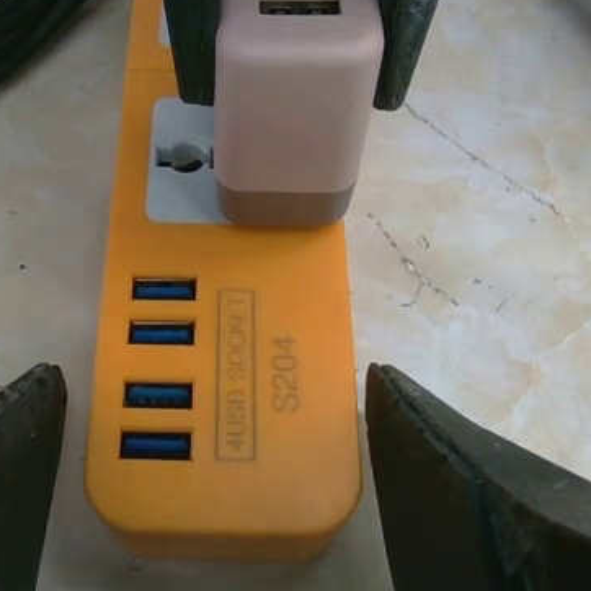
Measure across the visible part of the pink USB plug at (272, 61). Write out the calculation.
True size ≈ 2.4 cm
Opposite edges: (215, 60), (378, 64)
Size in the image = √((378 − 215)² + (64 − 60)²) = 163 px
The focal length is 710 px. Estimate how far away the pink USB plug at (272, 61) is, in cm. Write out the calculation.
Distance from the camera = focal length × true size ÷ size in the image = 710 × 2.4 ÷ 163 = 10.5 cm
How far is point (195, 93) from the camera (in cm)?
12.0
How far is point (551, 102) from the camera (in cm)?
19.8
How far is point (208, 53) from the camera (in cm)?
11.2
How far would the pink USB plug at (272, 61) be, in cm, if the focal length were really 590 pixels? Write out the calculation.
Distance from the camera = focal length × true size ÷ size in the image = 590 × 2.4 ÷ 163 = 8.7 cm
